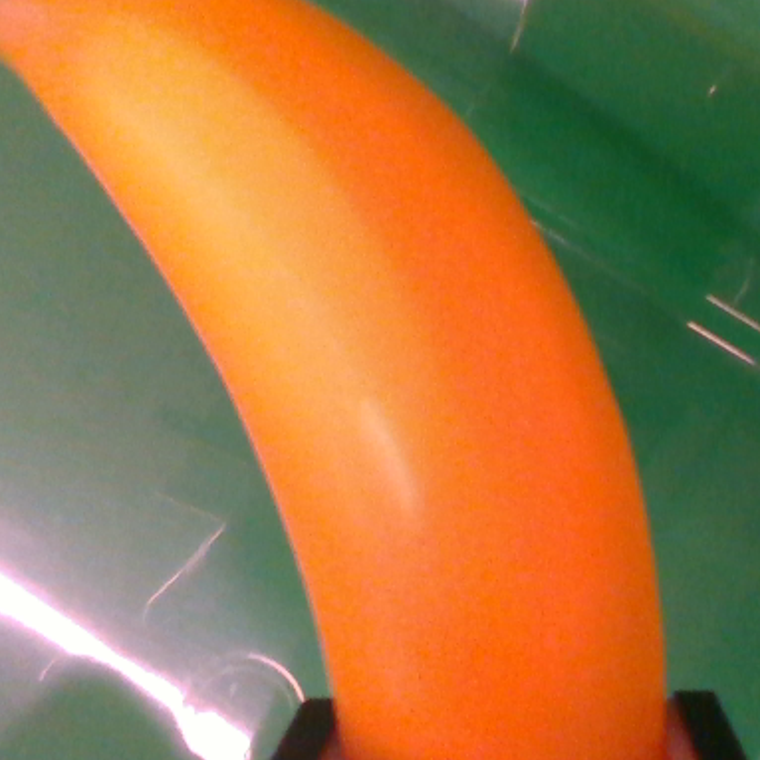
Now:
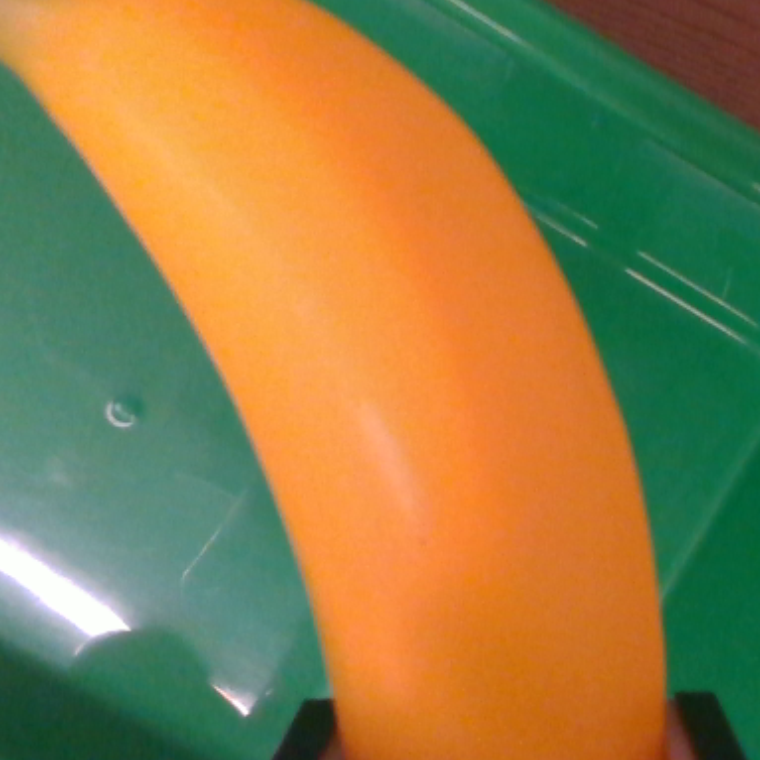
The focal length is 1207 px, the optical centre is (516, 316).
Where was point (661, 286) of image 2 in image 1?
[744, 348]
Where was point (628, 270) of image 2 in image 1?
[694, 326]
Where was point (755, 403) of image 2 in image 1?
out of view
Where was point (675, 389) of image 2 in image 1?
out of view
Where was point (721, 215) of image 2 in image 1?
out of view
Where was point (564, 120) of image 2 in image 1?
[598, 98]
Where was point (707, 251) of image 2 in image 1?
out of view
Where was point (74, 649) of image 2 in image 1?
out of view
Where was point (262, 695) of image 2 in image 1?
out of view
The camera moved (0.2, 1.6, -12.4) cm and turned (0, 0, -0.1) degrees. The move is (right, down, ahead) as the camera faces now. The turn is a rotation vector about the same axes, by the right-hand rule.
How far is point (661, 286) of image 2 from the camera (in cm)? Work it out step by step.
In image 1: (744, 348)
Lens distortion: small
With the camera's turn undone = (744, 348) rotated by (0, 0, 0.1) degrees = (744, 348)
Shift in x = 744 − 661 = 83 px
Pixels from centre = 744 − 516 = 228 px
Depth = (focal length × move right − pixels from centre × move ahead) ÷ shift = (1207 × 0.2 − 228 × (-12.4)) ÷ 83 = (241.4 − (-2827.2)) ÷ 83 = 3068.6 ÷ 83 = 37.0 cm
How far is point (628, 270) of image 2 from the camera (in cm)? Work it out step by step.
In image 1: (694, 326)
Lens distortion: small
With the camera's turn undone = (694, 326) rotated by (0, 0, 0.1) degrees = (694, 326)
Shift in x = 694 − 628 = 66 px
Pixels from centre = 694 − 516 = 178 px
Depth = (focal length × move right − pixels from centre × move ahead) ÷ shift = (1207 × 0.2 − 178 × (-12.4)) ÷ 66 = (241.4 − (-2207.2)) ÷ 66 = 2448.6 ÷ 66 = 37.1 cm
